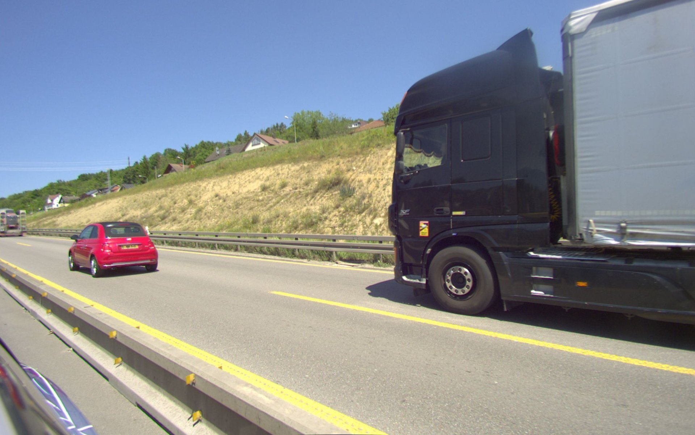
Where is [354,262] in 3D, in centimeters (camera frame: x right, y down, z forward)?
(41, 154, 1242)

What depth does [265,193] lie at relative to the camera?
1127 inches

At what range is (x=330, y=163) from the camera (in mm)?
27771

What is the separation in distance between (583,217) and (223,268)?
994cm

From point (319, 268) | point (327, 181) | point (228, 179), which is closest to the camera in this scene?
point (319, 268)

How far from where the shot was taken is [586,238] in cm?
441

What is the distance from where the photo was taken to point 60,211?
7425cm

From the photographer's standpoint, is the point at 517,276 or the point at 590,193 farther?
the point at 517,276

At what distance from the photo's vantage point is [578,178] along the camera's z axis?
448 centimetres

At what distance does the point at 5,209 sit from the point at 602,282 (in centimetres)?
6117

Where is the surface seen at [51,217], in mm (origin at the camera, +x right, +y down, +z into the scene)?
(-59140, 300, 73562)

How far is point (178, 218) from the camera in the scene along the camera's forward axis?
107 ft

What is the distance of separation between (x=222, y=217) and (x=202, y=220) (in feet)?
9.21

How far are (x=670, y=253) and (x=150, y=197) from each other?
51.6 m

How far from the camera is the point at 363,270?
33.5 feet

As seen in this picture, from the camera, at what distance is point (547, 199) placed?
4.70 m

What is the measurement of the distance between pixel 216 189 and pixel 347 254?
2632cm

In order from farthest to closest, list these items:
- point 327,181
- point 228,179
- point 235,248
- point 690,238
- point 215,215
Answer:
point 228,179 > point 215,215 > point 327,181 > point 235,248 > point 690,238

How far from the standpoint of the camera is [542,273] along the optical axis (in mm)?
4764

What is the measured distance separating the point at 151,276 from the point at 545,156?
9.67 meters

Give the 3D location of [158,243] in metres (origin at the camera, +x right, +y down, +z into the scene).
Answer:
(-4.81, 0.70, 9.47)

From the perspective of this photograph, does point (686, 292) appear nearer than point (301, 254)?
Yes

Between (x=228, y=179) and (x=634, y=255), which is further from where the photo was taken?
(x=228, y=179)
